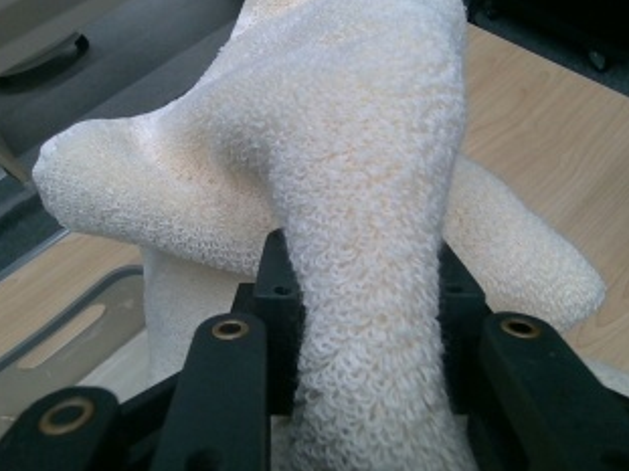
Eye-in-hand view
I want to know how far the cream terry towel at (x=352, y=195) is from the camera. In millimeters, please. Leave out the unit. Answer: 89
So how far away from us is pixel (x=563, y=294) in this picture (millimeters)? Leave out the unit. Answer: 121
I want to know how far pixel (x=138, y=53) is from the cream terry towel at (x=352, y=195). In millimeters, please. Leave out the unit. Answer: 1854
